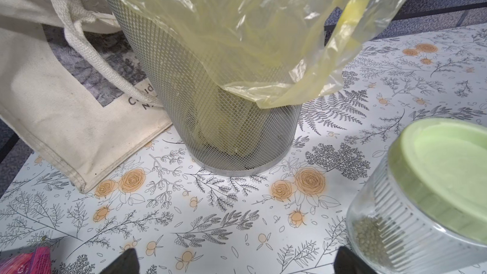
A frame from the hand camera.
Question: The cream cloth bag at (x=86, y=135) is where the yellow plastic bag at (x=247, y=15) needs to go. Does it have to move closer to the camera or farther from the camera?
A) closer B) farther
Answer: B

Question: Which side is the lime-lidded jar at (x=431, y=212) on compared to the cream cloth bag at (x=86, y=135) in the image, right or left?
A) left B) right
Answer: B

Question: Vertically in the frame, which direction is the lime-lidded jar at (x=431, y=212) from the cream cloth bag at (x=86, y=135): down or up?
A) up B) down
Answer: B

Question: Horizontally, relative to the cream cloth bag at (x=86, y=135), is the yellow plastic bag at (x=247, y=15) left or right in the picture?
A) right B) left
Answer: A

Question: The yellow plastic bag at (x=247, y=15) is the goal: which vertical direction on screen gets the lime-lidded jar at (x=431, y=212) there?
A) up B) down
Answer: A

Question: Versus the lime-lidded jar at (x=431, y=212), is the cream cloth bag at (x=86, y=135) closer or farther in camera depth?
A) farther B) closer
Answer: A

